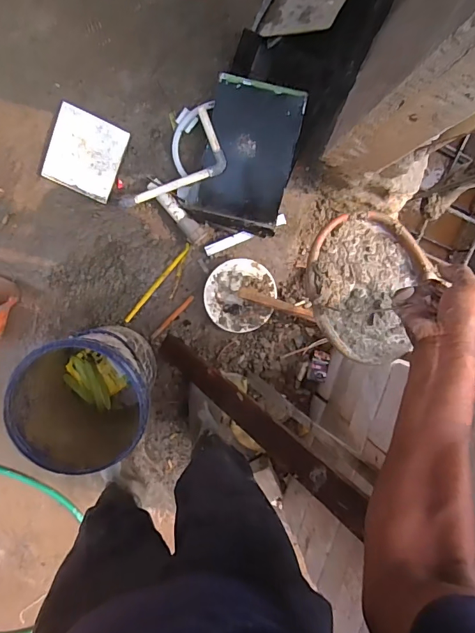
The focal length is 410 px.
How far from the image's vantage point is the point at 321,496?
74.6 centimetres

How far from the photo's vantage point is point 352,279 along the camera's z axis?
72.9cm

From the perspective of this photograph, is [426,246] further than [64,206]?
Yes

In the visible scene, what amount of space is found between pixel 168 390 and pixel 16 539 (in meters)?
0.692

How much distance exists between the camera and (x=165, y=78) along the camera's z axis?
119.9cm

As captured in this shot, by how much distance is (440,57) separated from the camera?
587mm

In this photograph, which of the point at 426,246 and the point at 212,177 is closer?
the point at 212,177

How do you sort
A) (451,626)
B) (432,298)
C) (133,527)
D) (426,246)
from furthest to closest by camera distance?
(426,246) > (133,527) > (432,298) > (451,626)

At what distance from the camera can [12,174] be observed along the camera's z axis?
1.258 m

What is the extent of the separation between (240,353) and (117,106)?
2.721 feet

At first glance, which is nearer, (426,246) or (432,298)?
(432,298)

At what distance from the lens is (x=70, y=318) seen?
130.3cm

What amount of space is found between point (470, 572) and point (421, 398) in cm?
16.3

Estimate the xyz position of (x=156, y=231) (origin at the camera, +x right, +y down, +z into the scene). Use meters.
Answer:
(-0.255, -0.269, 1.312)

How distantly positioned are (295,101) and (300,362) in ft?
2.608

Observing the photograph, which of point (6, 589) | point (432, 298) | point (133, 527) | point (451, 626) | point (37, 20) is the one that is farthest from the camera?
point (6, 589)

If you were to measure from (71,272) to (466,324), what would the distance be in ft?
3.727

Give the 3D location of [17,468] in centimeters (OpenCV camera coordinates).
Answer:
(-69.5, 48.1, 131.2)

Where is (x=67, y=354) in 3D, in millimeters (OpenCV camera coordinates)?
(-516, 115, 1259)

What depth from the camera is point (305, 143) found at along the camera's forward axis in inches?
47.68

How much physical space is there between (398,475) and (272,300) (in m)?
0.826

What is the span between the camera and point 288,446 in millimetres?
835

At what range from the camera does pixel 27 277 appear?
1280mm
